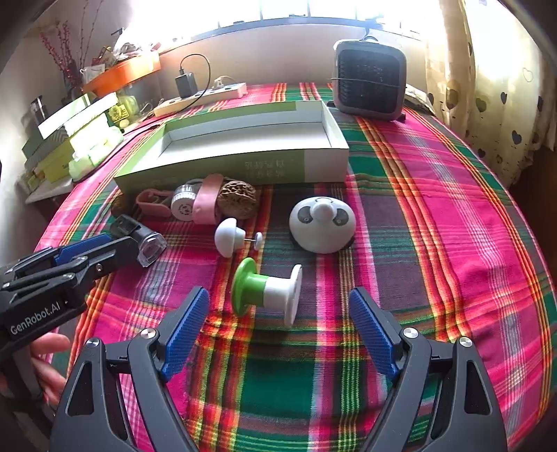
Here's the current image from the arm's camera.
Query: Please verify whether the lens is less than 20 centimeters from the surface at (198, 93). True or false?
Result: False.
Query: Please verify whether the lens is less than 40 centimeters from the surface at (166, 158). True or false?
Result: True.
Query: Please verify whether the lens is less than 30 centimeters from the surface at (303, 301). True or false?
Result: True.
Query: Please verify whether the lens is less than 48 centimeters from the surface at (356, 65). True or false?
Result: True.
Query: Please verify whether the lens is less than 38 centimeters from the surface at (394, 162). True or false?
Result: True.
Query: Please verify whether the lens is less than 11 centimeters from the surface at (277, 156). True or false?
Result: False.
